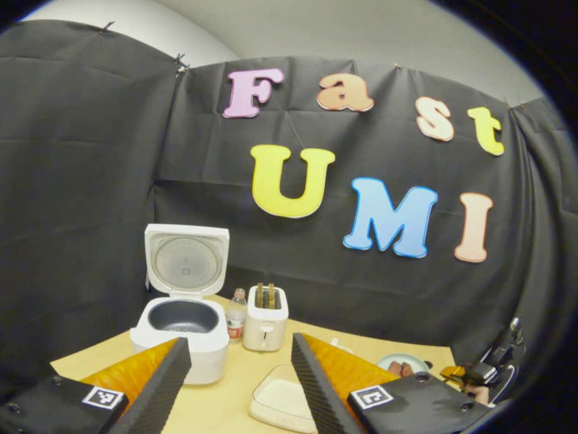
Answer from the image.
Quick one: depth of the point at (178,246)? 61.7 cm.
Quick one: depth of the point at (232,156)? 103.2 cm.
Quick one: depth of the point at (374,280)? 89.5 cm.
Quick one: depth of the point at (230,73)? 105.4 cm.
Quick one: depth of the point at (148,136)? 99.9 cm.
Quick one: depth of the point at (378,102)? 88.7 cm.
